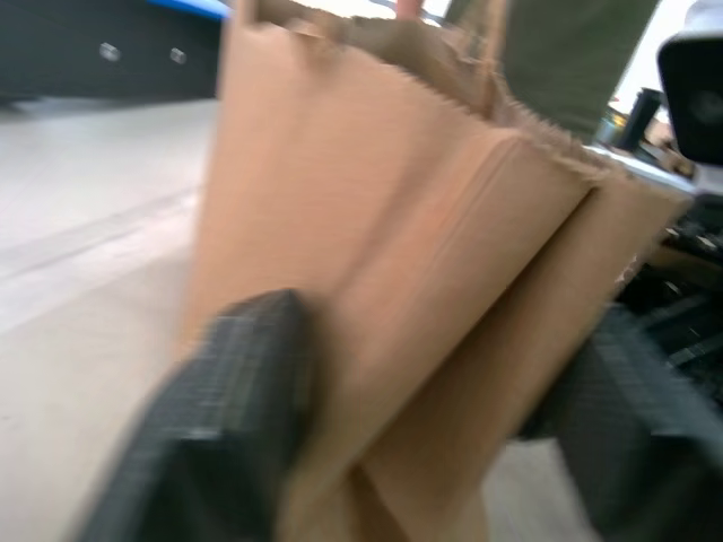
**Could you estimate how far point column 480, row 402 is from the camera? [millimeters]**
75 mm

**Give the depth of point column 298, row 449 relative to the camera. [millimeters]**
77 mm

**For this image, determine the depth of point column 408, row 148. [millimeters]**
75 mm

